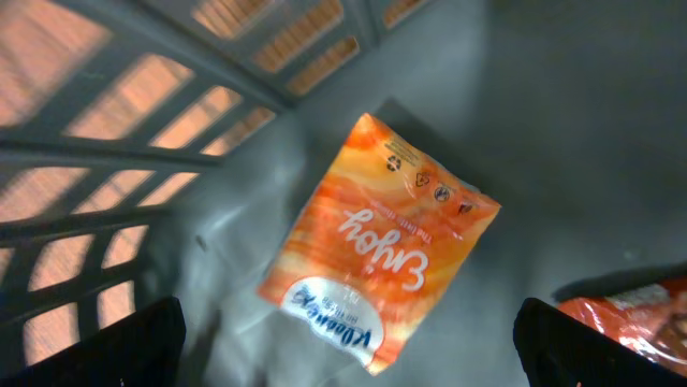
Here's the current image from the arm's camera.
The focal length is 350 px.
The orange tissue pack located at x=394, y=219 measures 5.1 cm across.
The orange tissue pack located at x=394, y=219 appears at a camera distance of 10.6 cm.
